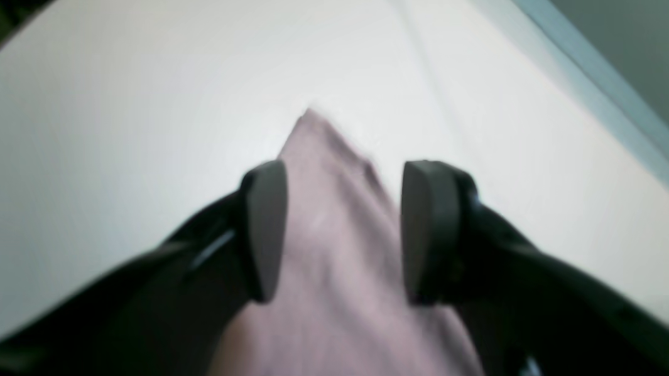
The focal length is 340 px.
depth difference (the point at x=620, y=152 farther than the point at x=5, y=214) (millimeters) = 239
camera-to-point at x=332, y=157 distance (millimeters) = 248
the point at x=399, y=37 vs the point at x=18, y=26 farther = point at x=399, y=37
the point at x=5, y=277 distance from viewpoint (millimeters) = 164
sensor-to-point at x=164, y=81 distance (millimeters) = 219
